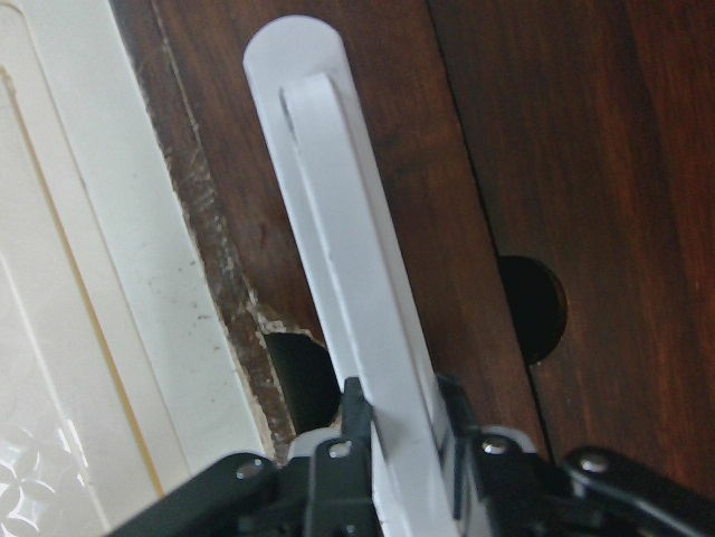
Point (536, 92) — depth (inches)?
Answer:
About 6.7 inches.
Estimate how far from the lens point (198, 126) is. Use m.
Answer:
About 0.164 meters.
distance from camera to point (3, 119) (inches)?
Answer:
About 6.5 inches.
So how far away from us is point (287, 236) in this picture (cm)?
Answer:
About 16.8 centimeters.
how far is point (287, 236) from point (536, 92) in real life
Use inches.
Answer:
About 3.7 inches.
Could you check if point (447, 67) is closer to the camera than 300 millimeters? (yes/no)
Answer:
Yes.
